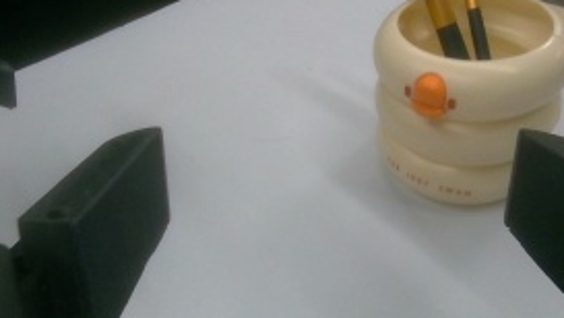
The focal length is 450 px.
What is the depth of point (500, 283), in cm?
22.7
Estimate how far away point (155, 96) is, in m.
0.40
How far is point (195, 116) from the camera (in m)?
0.37
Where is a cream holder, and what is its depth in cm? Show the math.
Position in the image: (457, 104)
Edges: (377, 96), (558, 96)
Span in the image = 558 - 377 = 181 px
Physical span ≈ 9.2 cm
Depth = focal length * physical span / span in the image = 450 * 9.2 / 181 = 22.9 cm
